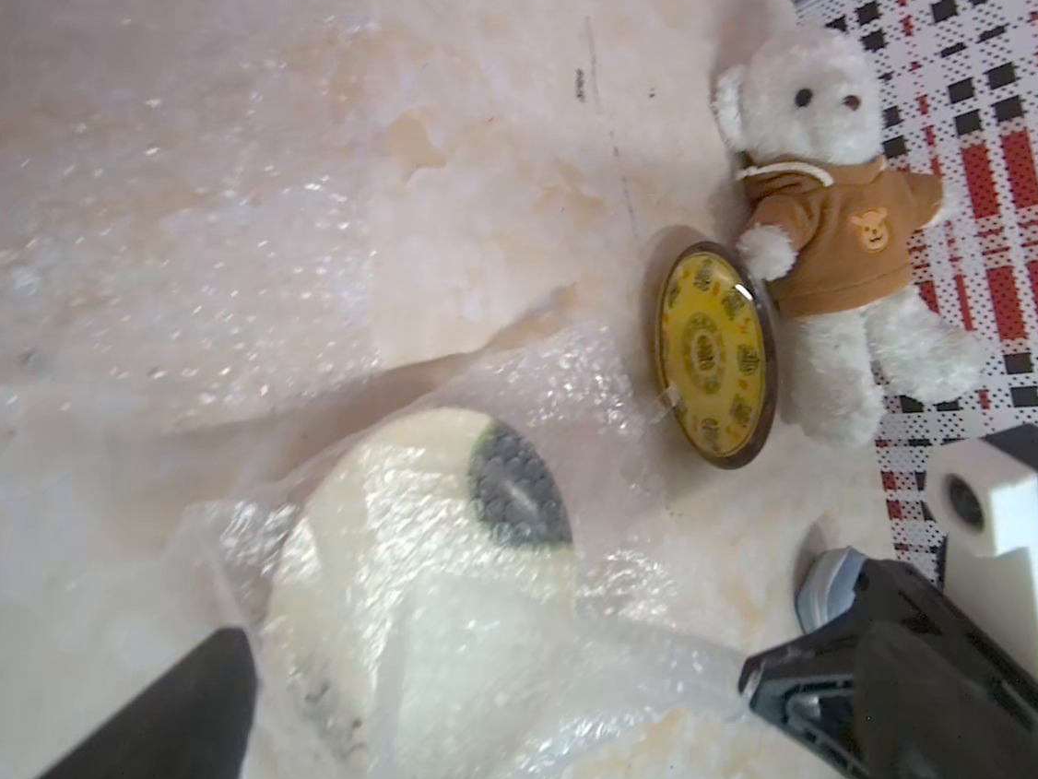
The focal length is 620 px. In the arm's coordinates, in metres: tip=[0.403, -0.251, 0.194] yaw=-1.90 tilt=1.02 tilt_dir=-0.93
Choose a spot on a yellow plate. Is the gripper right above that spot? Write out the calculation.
Yellow plate: pixel (713, 323)
Going straight down, the gripper lands at: (212, 585)
Error right in the picture ≈ 0.313 m
Error up in the picture ≈ 0.150 m
Picture right, in the arm's axes = (cos(yaw), sin(yaw)) = (cos(-1.90), sin(-1.90)) = (-0.323, -0.946)
Picture up, in the arm's axes = (-sin(yaw), cos(yaw)) = (0.946, -0.323)
Move = error right × picture right + error up × picture up = 0.313 × (-0.323, -0.946) + 0.150 × (0.946, -0.323) = (0.041, -0.345) m
Goal = tip + move = (0.403, -0.251) + (0.041, -0.345) = (0.444, -0.596) m
Distance to move = √(0.041² + (-0.345)²) = 0.347 m
Lined up (within 0.02 m)? 0.347 ≥ 0.02, so no
